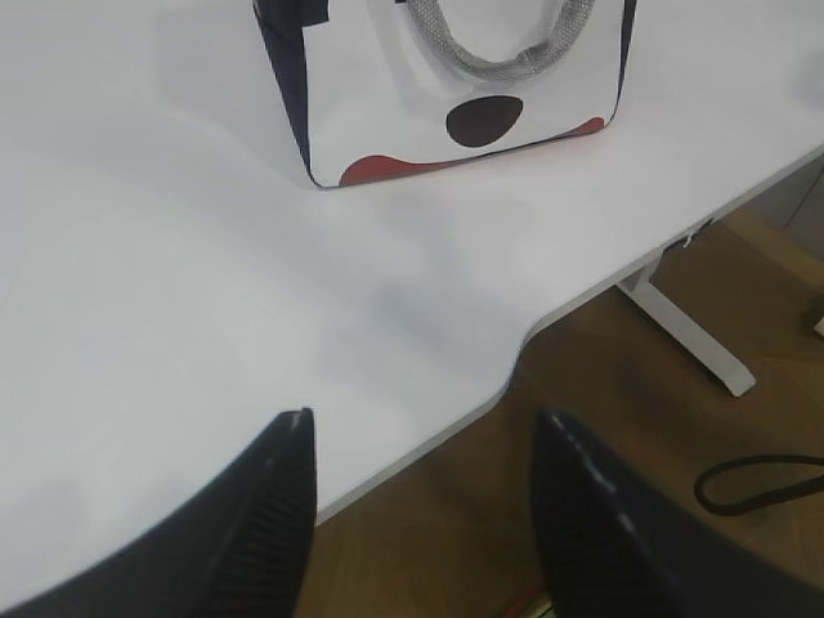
[request] Please report the left/right offset of the grey webbing handle from the gripper. Measure in centimetres. Answer in JSON. Use signs: + is right.
[reply] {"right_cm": 7.3}
[request] What's the left-right separation from the fingertips to the bag located at column 390, row 97? Measure in centimetres. Answer in JSON. Positive means right.
[reply] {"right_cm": -1.9}
[request] Estimate the vertical offset, in the gripper's frame, from the end-effector axis to the grey webbing handle. Measure in centimetres. Answer in JSON. Count down as positive.
[reply] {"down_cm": -6.7}
[request] Approach-axis distance from fingertips to the grey webbing handle, please. Measure in centimetres. Answer in JSON.
[reply] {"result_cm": 32.4}
[request] In the end effector frame, what up/down move lines me up with the bag located at column 390, row 97? Measure in centimetres. Answer in JSON. Use signs: + is down.
[reply] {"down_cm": -4.3}
